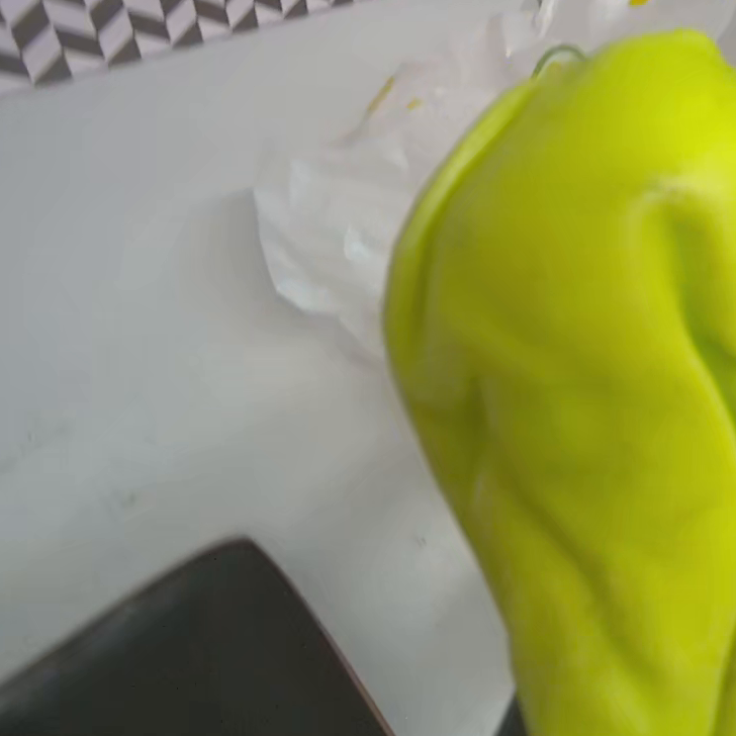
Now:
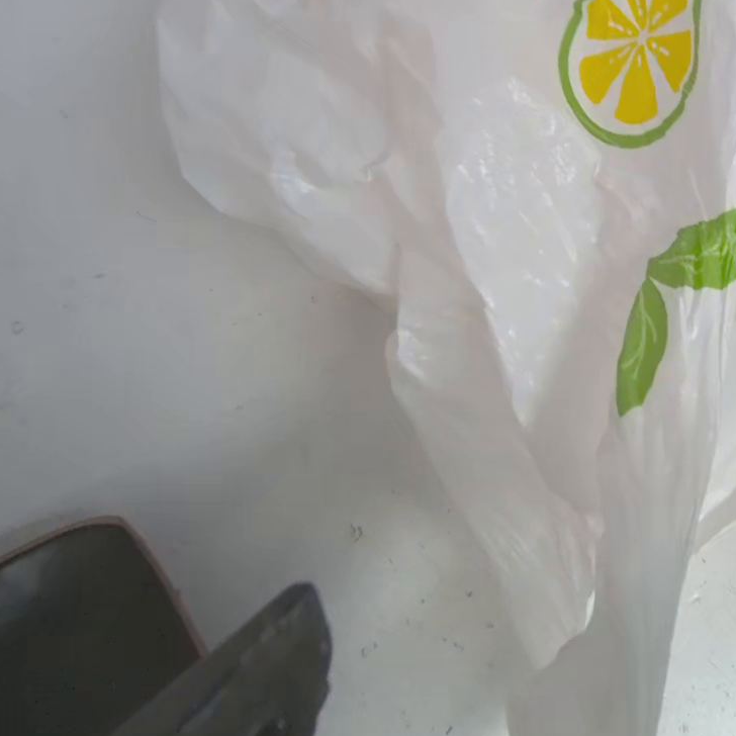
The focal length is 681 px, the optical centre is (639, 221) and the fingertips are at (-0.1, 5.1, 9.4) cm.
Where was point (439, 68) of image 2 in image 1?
[443, 152]
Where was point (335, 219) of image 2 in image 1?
[384, 267]
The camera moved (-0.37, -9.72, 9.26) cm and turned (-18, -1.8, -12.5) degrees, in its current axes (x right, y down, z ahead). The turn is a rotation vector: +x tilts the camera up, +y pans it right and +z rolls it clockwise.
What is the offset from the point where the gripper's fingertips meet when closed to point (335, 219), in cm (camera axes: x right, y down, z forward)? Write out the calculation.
Match in image 1: (384, 267)
Lens distortion: small
Corrected for the turn = (384, 267) rotated by (18, 1.8, 12.5) degrees = (418, -5)
Parallax in y = -5 - 219 = -224 px
Pixels from centre = -5 - 221 = -226 px
Depth = (focal length · move down - pixels from centre · move ahead) / parallax = (681 · (-9.72) - (-226) · 9.26) / (-224) = (-6619.32 - (-2092.76)) / (-224) = -4526.56 / (-224) = 20.2 cm
Right of the camera = (x - centre x) · depth / focal length = (335 - 639) · 20.2 / 681 = -9.0 cm
Down from the camera = (y - centre y) · depth / focal length = (219 - 221) · 20.2 / 681 = -0.1 cm
Offset = (right, down, depth) - fingertips = (-9.0, -0.1, 20.2) - (-0.1, 5.1, 9.4) = (-8.9, -5.2, 10.8) cm
Would the fingertips close on that exact spot? no
